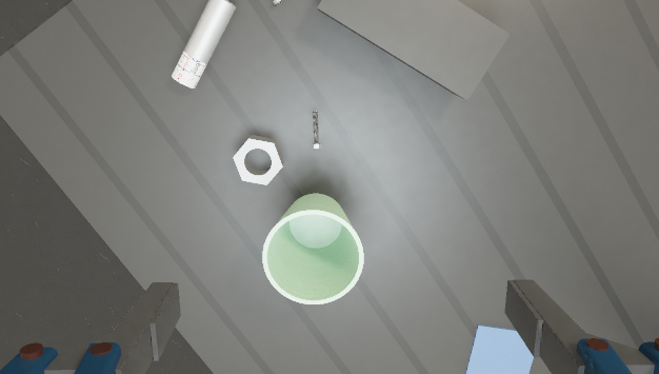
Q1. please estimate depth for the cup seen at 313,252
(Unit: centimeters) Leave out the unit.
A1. 45.2

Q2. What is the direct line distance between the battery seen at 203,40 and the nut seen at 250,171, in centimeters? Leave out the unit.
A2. 9.8

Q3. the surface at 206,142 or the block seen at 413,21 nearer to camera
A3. block seen at 413,21

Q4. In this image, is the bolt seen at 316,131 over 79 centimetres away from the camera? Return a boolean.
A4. False

